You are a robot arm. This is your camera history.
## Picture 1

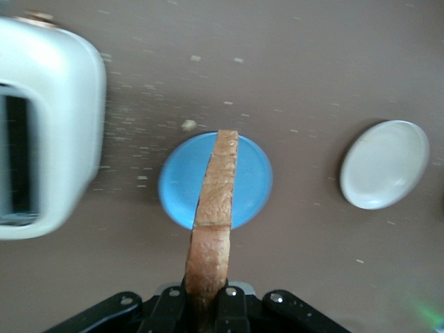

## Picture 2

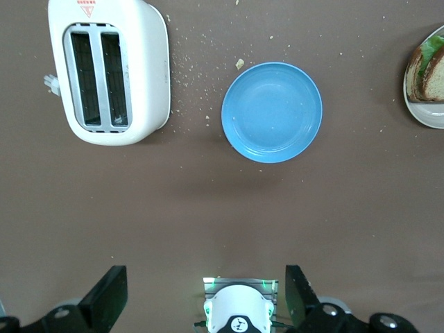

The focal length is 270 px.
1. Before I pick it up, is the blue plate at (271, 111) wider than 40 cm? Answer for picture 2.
No.
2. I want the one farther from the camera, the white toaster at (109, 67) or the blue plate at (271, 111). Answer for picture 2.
I'd go with the blue plate.
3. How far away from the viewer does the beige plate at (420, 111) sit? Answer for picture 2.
The depth is 52.4 cm.
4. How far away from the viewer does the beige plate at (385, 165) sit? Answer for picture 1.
Its depth is about 56.9 cm.
